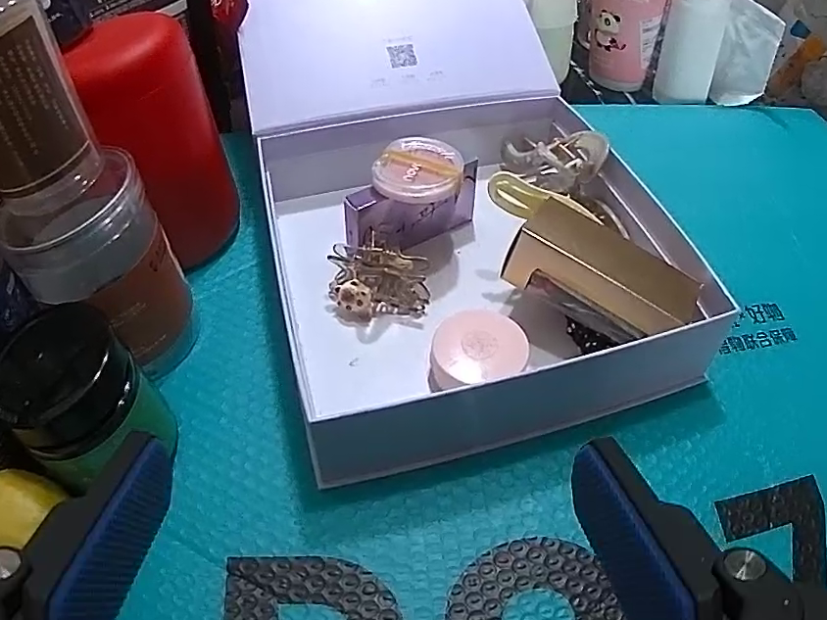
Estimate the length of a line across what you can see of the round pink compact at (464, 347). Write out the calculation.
True size ~ 5.1 cm
Opposite edges: (430, 354), (526, 337)
Apparent size = sqrt((526 - 430)**2 + (354 - 337)**2) = 97 px
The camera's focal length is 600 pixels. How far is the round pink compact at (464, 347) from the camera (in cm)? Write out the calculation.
Distance = focal length * true size / apparent size = 600 * 5.1 / 97 = 31.5 cm
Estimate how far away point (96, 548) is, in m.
0.082
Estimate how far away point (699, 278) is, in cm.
29.4
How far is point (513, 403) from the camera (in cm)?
25.9
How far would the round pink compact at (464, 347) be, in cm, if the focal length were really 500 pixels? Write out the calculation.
Distance = focal length * true size / apparent size = 500 * 5.1 / 97 = 26.3 cm
